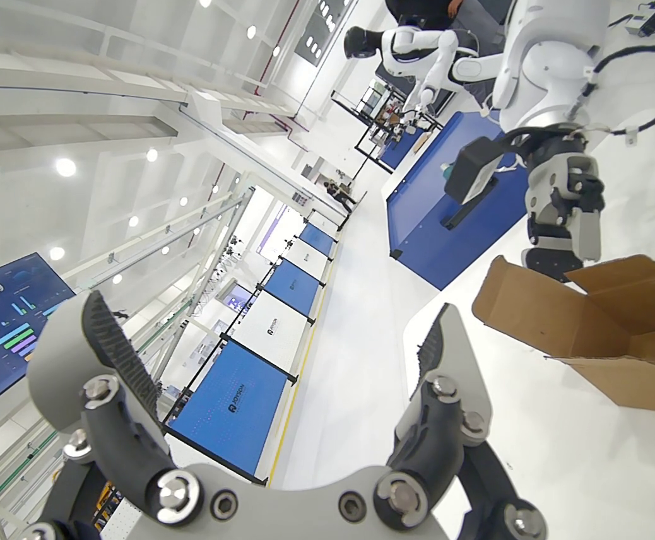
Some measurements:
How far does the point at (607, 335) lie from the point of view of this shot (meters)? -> 0.31 m
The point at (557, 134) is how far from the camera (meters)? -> 0.35 m
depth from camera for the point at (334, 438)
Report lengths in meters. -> 2.20 m
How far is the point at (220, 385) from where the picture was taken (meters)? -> 3.14 m
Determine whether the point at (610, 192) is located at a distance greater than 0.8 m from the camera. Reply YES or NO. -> NO
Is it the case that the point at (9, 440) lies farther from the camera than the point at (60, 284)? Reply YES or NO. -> YES
